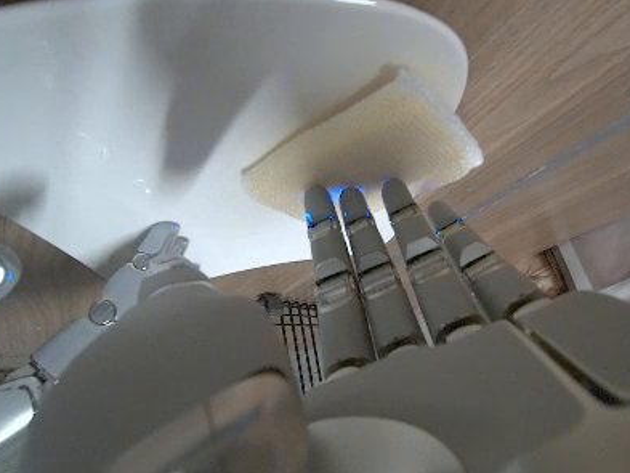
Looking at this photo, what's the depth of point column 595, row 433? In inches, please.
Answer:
The camera is 1.7 inches from point column 595, row 433.
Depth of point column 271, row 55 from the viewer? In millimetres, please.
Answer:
It's about 133 millimetres away.
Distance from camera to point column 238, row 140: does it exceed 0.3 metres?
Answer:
No.
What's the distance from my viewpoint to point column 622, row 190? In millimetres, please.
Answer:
Maybe 337 millimetres.
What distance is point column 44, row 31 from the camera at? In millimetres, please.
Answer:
Close to 118 millimetres.
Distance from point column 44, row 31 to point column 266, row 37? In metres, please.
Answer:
It comes to 0.063 metres.
